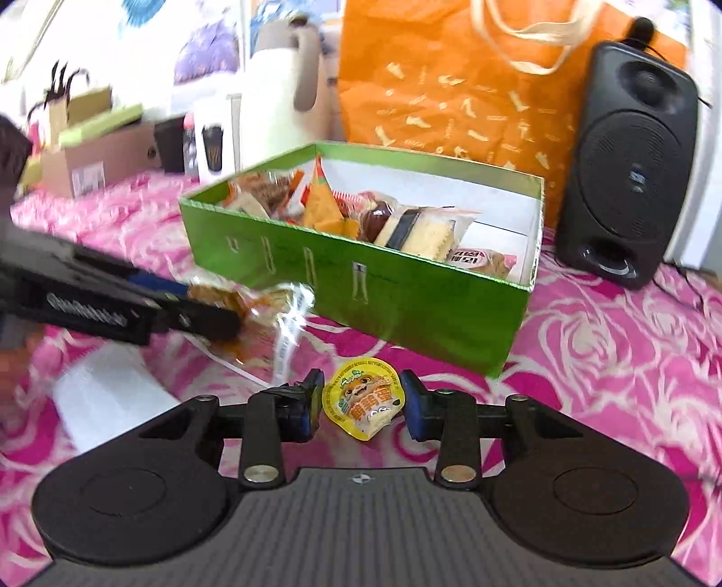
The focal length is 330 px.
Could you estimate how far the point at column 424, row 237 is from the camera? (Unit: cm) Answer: I'd estimate 21.0cm.
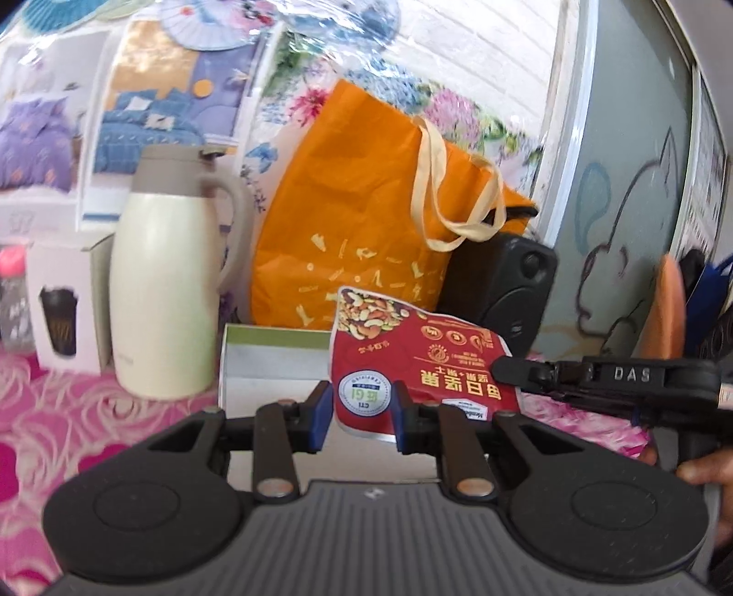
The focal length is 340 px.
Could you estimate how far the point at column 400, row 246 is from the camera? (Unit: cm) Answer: I'd estimate 42.6cm.
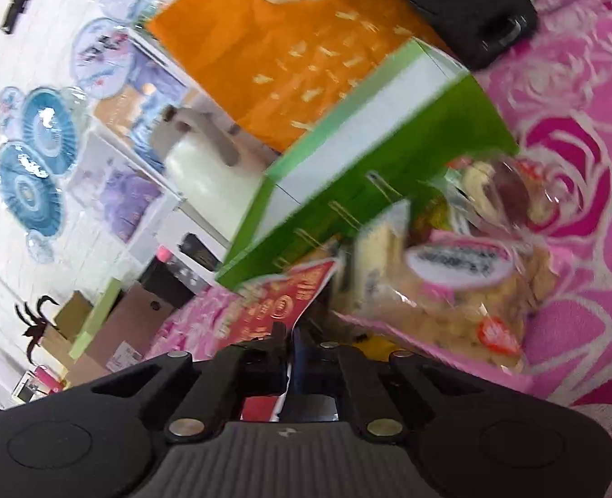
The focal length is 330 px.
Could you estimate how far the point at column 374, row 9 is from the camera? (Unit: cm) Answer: I'd estimate 35.0cm.
